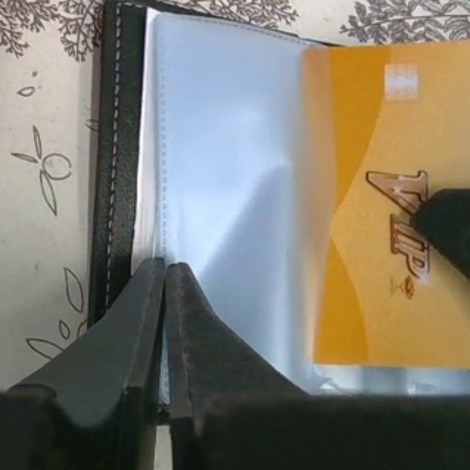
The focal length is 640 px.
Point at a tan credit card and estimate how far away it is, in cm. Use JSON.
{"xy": [422, 96], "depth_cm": 16.4}
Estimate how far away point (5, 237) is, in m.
0.143
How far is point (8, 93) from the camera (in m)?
0.149
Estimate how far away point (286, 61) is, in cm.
17.2
